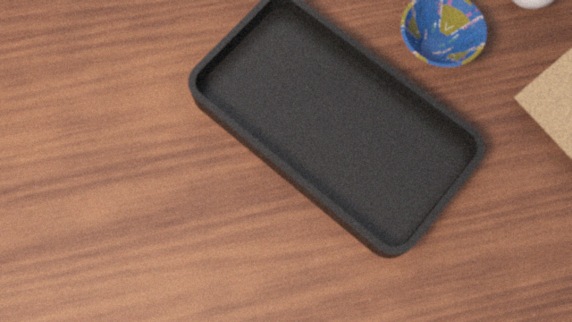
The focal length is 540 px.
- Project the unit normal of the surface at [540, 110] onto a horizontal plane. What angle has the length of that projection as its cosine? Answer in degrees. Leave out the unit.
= 40
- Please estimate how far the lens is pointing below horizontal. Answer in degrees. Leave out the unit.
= 73
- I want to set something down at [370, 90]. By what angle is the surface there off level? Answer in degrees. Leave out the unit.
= 0
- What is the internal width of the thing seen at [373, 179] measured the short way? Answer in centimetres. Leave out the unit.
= 14
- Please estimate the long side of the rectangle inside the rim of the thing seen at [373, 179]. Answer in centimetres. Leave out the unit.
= 26
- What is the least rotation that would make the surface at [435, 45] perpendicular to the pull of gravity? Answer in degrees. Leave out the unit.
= 0
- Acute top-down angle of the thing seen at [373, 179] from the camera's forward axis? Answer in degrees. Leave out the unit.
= 50
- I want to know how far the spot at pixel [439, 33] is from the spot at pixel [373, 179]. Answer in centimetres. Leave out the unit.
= 18
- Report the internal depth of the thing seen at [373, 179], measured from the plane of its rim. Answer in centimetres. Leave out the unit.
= 2
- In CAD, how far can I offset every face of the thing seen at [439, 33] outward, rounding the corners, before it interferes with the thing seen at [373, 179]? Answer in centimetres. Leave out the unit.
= 2
